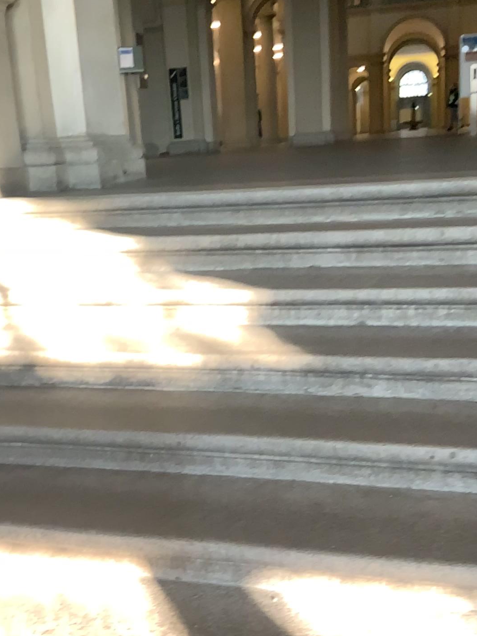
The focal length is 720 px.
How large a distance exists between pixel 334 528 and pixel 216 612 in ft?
1.13

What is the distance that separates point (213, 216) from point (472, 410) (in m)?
1.34

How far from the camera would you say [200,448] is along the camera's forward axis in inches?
81.7

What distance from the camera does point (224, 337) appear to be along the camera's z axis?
244 cm

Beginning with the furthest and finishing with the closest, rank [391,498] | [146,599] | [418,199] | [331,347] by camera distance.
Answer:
1. [418,199]
2. [331,347]
3. [391,498]
4. [146,599]

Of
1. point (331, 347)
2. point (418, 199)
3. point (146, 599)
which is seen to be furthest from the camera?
point (418, 199)

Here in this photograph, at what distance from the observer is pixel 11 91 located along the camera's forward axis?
3.63 m

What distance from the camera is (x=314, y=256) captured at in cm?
272

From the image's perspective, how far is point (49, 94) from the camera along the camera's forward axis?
376cm

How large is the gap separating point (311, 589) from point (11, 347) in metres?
1.38

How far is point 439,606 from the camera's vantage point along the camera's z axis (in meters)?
1.67

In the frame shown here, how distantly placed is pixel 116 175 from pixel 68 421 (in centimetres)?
209

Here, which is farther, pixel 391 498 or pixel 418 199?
pixel 418 199

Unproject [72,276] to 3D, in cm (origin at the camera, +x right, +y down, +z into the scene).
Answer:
(-66, -16, 282)

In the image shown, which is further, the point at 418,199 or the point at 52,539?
the point at 418,199

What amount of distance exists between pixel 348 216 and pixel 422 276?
1.44 ft

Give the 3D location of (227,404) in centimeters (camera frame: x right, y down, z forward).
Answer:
(-3, 26, 221)

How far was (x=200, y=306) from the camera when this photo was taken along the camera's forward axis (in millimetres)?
2565

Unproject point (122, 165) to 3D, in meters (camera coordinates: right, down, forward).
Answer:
(-0.65, -0.86, 4.03)

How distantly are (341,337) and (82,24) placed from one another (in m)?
2.50

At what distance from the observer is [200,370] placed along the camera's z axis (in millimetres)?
2335

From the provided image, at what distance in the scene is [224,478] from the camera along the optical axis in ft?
6.69
